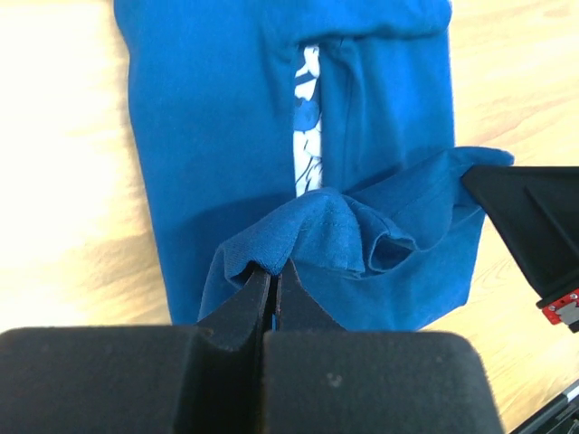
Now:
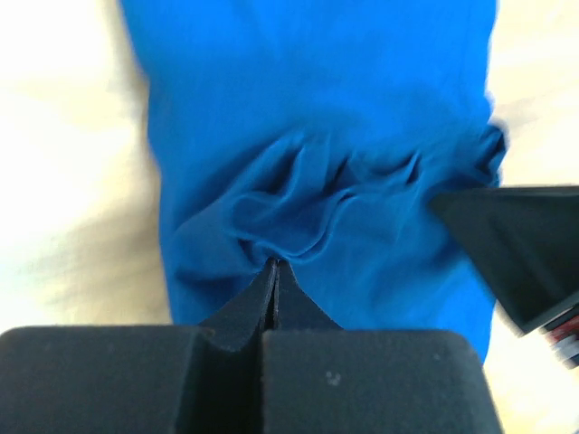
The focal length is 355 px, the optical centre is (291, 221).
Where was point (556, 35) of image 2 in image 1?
out of view
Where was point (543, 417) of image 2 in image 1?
[542, 352]
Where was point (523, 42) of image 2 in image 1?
out of view
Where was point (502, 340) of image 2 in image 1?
[491, 261]
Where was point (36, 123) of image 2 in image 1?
out of view
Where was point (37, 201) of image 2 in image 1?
[24, 54]
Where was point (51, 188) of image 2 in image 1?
[36, 43]
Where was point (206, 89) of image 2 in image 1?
out of view
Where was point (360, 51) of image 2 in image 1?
out of view
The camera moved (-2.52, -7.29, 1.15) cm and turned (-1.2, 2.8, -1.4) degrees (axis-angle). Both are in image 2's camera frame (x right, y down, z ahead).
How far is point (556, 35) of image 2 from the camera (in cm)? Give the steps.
In image 1: out of view, so can't triangulate
Estimated depth ≈ 26.5 cm
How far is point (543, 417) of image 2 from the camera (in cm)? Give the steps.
In image 1: (542, 352)
Lens distortion: small
Without the rotation = (542, 352) rotated by (1.2, -2.8, 1.4) degrees = (512, 345)
Parallax in y = 345 - 417 = -72 px
Pixels from centre = 345 - 221 = 124 px
Depth = (focal length × move down - pixels from centre × move ahead) / parallax = (355 × (-7.29) - 124 × 1.15) / (-72) = (-2587.95 - 142.6) / (-72) = -2730.55 / (-72) = 37.9 cm
